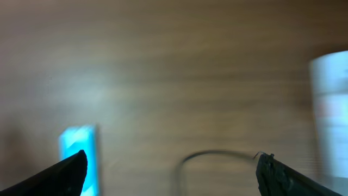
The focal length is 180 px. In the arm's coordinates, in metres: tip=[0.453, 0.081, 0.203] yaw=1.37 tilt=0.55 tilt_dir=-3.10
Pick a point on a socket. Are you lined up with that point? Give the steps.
Socket: at (329, 109)
Where the gripper would land: (190, 130)
Offset right in the picture ~ 0.191 m
Offset up in the picture ~ 0.035 m
Picture right, in the arm's axes = (cos(yaw), sin(yaw)) = (cos(1.37), sin(1.37)) = (0.199, 0.980)
Picture up, in the arm's axes = (-sin(yaw), cos(yaw)) = (-0.980, 0.199)
Move = offset right * picture right + offset up * picture up = 0.191 * (0.199, 0.980) + 0.035 * (-0.980, 0.199) = (0.004, 0.194) m
Goal = tip + move = (0.453, 0.081) + (0.004, 0.194) = (0.457, 0.275) m
Distance to move = sqrt(0.004**2 + 0.194**2) = 0.194 m
Lined up (within 0.02 m)? 0.194 >= 0.02, so no
